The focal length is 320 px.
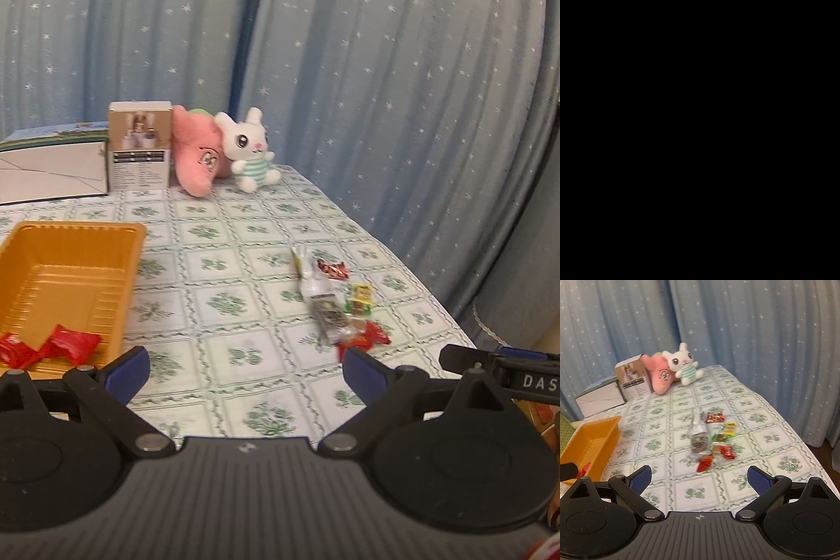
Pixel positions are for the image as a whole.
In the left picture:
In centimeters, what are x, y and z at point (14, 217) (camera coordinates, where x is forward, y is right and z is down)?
(46.1, -51.5, -12.2)

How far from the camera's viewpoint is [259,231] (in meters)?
0.59

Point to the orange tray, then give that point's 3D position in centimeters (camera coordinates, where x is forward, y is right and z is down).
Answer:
[83,229], at (39.2, -27.8, -7.2)

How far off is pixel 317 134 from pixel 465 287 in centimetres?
96.5

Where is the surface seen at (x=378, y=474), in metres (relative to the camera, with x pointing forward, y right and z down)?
(0.051, 0.020, 0.037)

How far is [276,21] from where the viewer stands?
2.082ft

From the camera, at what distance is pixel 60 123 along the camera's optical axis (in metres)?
0.71

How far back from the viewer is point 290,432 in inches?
11.92

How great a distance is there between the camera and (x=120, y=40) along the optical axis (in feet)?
2.04

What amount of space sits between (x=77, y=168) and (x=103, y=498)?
665 mm

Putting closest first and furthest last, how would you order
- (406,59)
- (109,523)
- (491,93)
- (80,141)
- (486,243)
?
(109,523) → (80,141) → (406,59) → (491,93) → (486,243)

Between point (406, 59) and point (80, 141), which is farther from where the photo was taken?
point (406, 59)

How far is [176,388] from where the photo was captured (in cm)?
31.3

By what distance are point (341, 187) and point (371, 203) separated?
0.397 ft

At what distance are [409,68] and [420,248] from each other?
73.7 centimetres

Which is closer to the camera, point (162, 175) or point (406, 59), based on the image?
point (162, 175)

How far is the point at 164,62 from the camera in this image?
70.4 centimetres

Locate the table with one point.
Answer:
(238, 310)

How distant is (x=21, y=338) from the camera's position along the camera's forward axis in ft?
0.96
